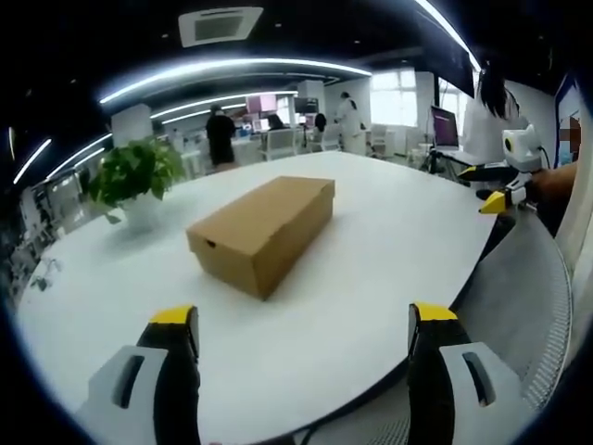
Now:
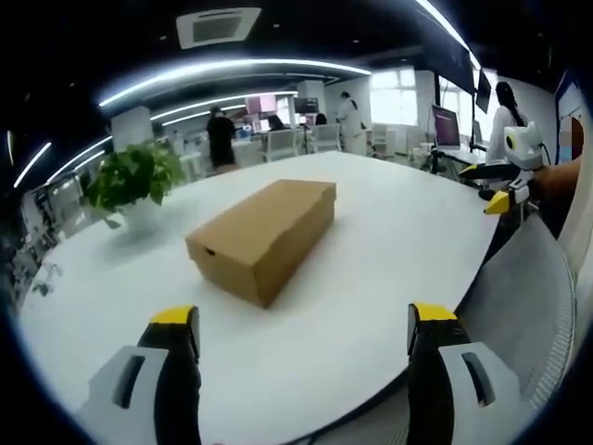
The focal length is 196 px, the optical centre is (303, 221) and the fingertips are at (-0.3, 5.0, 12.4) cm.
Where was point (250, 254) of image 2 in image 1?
[250, 246]
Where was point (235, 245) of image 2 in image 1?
[236, 236]
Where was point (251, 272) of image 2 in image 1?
[251, 262]
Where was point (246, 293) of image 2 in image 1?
[246, 285]
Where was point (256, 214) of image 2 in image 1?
[256, 208]
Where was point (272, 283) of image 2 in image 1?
[271, 275]
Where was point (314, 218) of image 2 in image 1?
[313, 213]
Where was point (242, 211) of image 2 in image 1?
[242, 206]
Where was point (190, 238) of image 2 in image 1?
[190, 231]
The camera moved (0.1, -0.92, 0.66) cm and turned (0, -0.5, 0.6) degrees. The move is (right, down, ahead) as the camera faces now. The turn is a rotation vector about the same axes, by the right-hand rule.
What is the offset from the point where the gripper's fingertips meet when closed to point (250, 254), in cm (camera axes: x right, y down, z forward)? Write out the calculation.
In image 1: (250, 246)
Lens distortion: small
With the camera's turn undone = (250, 246) rotated by (0, 0.5, -0.6) degrees = (252, 246)
Disparity in y = 246 - 254 = -8 px, too small to triangulate
Estimated depth ≈ 23.3 cm
Right of the camera ≈ -6.5 cm
Down from the camera ≈ 4.1 cm
Offset = (right, down, depth) - fingertips = (-6.5, 4.1, 23.3) - (-0.3, 5.0, 12.4) = (-6.2, -0.9, 10.9) cm
Between the fingers? no
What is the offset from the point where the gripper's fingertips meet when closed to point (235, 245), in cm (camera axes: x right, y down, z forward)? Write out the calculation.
In image 1: (236, 236)
Lens distortion: small
With the camera's turn undone = (236, 236) rotated by (0, 0.5, -0.6) degrees = (238, 237)
Disparity in y = 237 - 245 = -8 px, too small to triangulate
Estimated depth ≈ 25.2 cm
Right of the camera ≈ -9.1 cm
Down from the camera ≈ 3.2 cm
Offset = (right, down, depth) - fingertips = (-9.1, 3.2, 25.2) - (-0.3, 5.0, 12.4) = (-8.8, -1.8, 12.8) cm
Between the fingers? no
